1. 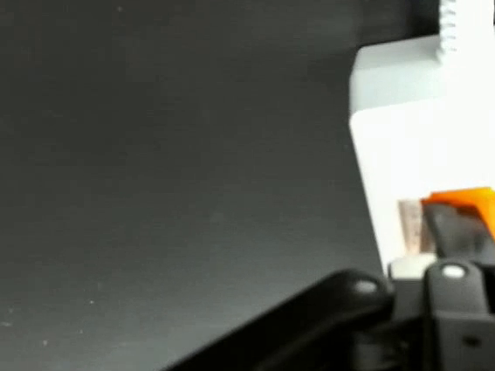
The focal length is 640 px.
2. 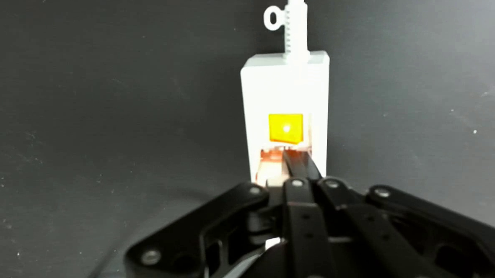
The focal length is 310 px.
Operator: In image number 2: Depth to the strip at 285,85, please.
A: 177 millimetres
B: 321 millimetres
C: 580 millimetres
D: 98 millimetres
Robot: A
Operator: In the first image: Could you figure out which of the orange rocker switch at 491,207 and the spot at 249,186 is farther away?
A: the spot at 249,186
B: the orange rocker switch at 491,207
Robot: A
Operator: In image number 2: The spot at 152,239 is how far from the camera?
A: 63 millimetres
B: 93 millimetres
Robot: B
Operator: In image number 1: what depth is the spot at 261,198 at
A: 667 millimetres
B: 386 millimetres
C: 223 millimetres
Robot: C
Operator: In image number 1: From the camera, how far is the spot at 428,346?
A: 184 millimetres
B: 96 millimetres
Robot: B
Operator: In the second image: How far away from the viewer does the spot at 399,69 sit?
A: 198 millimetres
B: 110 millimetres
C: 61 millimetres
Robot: A
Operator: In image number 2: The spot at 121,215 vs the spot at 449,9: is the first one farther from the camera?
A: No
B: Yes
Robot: B
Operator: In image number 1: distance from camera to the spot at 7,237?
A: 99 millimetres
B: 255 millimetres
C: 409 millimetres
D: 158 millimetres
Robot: B
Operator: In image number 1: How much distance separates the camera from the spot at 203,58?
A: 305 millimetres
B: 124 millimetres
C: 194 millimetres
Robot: C
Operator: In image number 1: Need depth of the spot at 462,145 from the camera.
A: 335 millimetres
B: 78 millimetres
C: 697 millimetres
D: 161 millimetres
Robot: D
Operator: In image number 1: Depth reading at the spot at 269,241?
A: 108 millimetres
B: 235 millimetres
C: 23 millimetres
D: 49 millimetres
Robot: B
